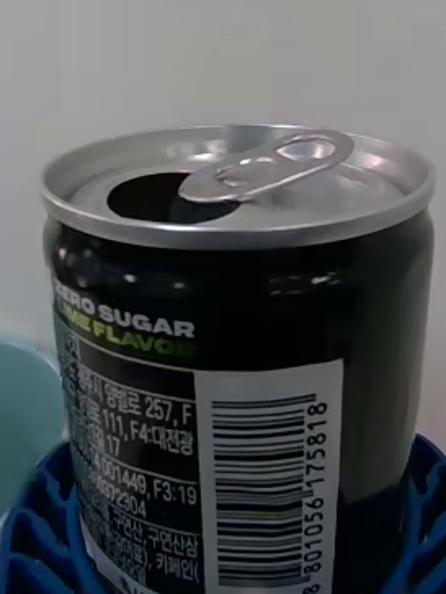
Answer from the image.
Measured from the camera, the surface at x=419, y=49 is 17.6 cm away.
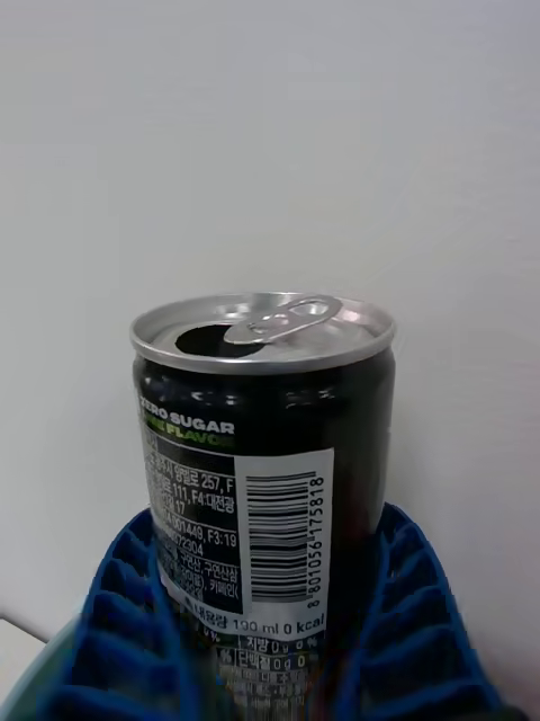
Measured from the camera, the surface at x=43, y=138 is 17.7 cm away.
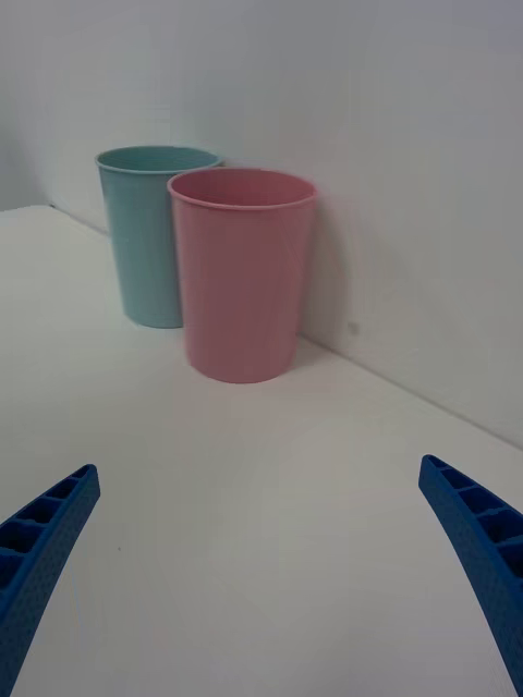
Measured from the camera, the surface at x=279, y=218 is 41.4 cm away.
